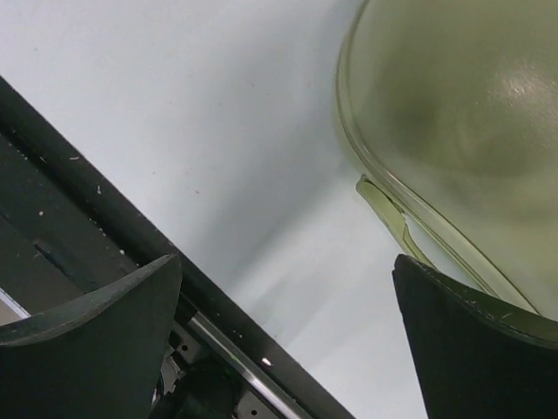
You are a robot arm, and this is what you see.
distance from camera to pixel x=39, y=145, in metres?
0.386 metres.

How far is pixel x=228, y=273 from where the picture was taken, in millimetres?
391 millimetres.

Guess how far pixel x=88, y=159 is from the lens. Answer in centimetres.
38.4 centimetres.

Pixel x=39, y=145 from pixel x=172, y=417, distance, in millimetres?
299 millimetres.

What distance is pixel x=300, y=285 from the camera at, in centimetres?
38.9 centimetres.

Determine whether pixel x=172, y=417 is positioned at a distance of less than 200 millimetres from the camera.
No.

